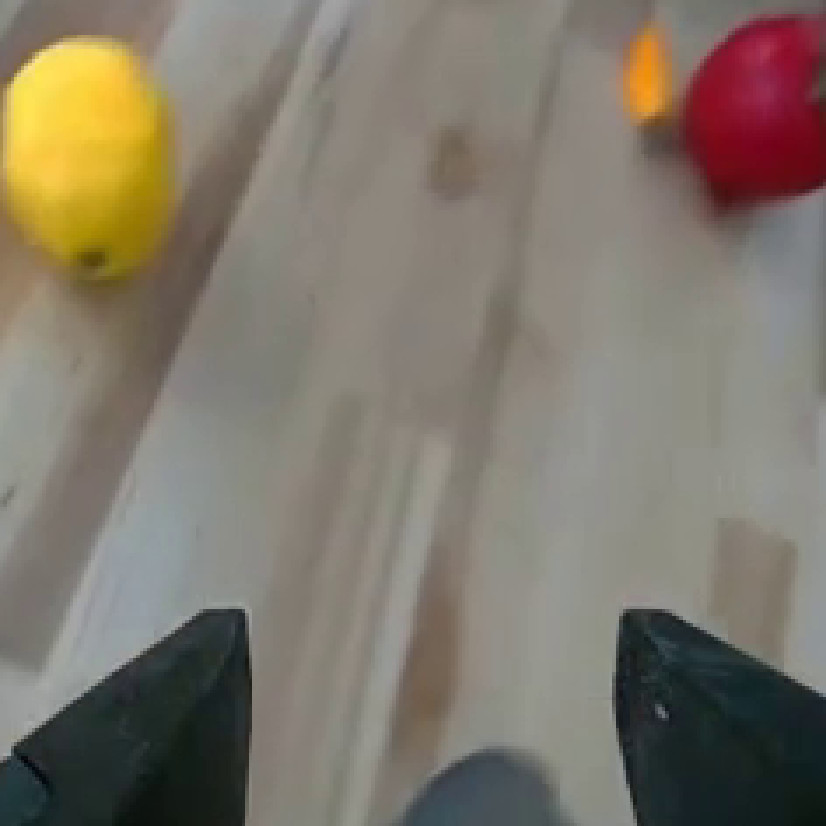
How wide must the gripper open to fit around the lemon near column 82, row 99?
A. 11 millimeters B. 22 millimeters C. 44 millimeters

C

How long is the lemon near column 82, row 99, as best you can tell?
A. 14 millimeters B. 29 millimeters C. 64 millimeters D. 6 millimeters

C

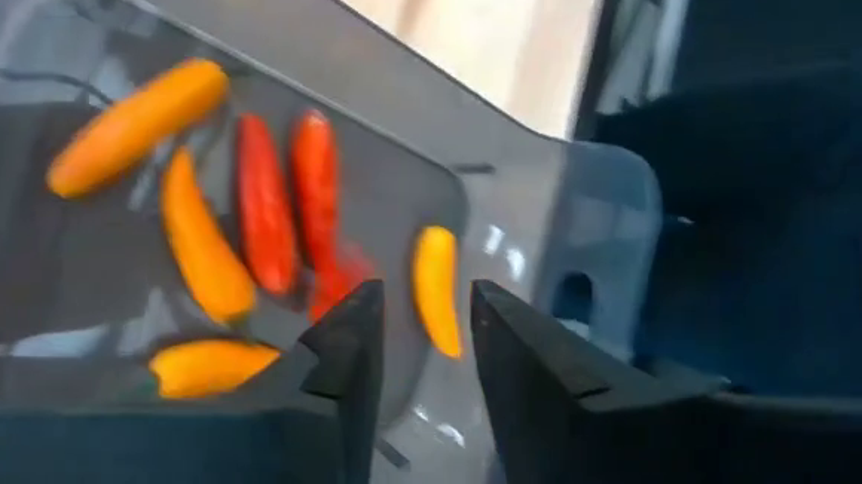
How wide must the gripper open to fit around the thin red pepper near column 269, row 239, in millimeters? Roughly is fine.

15 millimeters

How long is the thin red pepper near column 269, row 239, as best you can tell?
A. 60 millimeters B. 98 millimeters C. 36 millimeters

A

